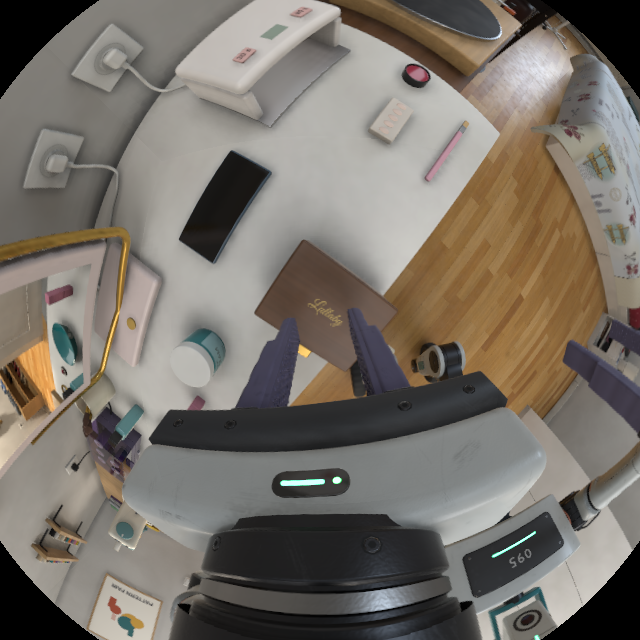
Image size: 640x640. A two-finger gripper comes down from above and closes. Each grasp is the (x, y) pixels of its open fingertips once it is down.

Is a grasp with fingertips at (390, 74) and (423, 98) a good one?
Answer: No

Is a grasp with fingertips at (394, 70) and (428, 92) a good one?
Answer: Yes

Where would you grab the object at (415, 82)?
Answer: [[396, 67], [433, 88]]

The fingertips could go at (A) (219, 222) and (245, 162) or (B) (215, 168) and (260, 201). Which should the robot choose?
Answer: B

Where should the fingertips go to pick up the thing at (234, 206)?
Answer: [[199, 192], [248, 222]]

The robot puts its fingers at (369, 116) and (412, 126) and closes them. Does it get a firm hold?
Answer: Yes

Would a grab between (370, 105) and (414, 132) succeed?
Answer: Yes

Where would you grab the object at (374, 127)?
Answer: [[372, 110], [407, 133]]

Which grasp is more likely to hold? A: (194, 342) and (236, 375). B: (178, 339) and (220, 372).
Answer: B

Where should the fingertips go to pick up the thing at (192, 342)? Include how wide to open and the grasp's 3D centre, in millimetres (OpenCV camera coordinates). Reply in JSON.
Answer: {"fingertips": [[178, 335], [220, 376]], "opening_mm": 88, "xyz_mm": [-180, 54, 314]}

